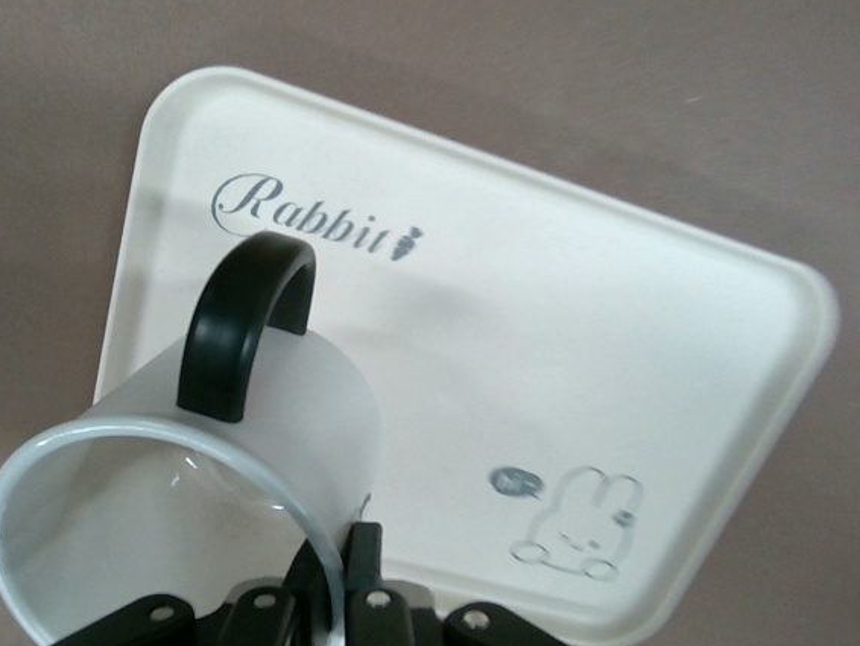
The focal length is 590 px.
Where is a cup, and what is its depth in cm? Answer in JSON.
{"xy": [186, 488], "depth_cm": 21.0}
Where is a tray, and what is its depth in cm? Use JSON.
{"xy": [588, 364], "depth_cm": 27.0}
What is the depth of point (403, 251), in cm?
24.8
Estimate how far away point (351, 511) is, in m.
0.153
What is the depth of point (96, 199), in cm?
24.0
